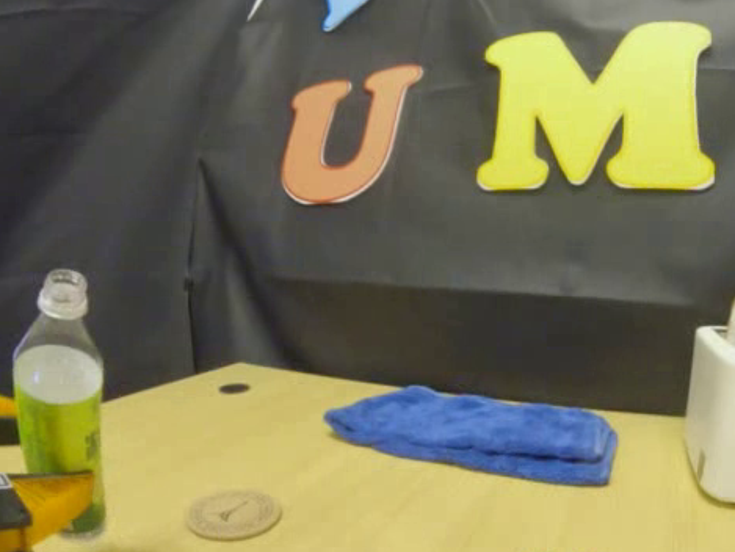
**Question:** how far behind the coaster at (232, 515), depth-wise, is the point at (364, 330)?
**Answer:** The distance from the camera to the point at (364, 330) minus the distance to the coaster at (232, 515) comes out to 48.0cm.

**Question:** I'd like to know the distance between the point at (439, 449) and the coaster at (232, 515).
**Answer:** Measured in 3D, the distance from the point at (439, 449) to the coaster at (232, 515) is 25.7cm.

**Question:** The point at (535, 425) — depth?
**Answer:** The point at (535, 425) sits 54.2cm from the camera.

**Question:** Depth check: is the point at (245, 251) in front of the point at (517, 515) from the camera's point of view?
**Answer:** no

**Question:** Need depth of the point at (380, 187) from the camera.
**Answer:** The z-distance from the camera to the point at (380, 187) is 89.1cm.

**Question:** How far back from the lens is the point at (217, 532)?
**Answer:** The z-distance from the camera to the point at (217, 532) is 38.0cm.

**Question:** In this picture, how far from the camera is the point at (439, 449)?
**Answer:** Measured from the camera, the point at (439, 449) is 54.0cm away.

**Question:** How far apart, point to point, are the point at (535, 425) and the point at (517, 515)?
**Answer:** Going straight from the point at (535, 425) to the point at (517, 515) covers 17.6cm.

